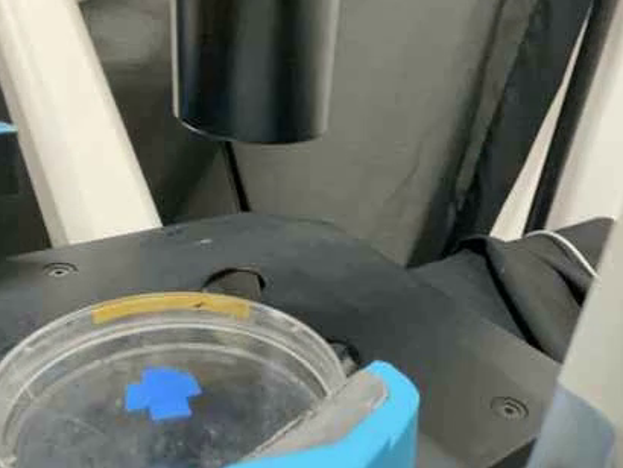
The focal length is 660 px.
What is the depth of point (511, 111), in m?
1.080
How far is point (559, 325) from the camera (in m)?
0.683
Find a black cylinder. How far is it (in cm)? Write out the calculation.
Location: (256, 8)
Endpoints: (173, 44), (333, 44)
Apparent span = 333 - 173 = 160 px
Physical span: about 4.4 cm
Depth = focal length * physical span / apparent span = 660 * 4.4 / 160 = 18.2 cm
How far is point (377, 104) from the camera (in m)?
0.985
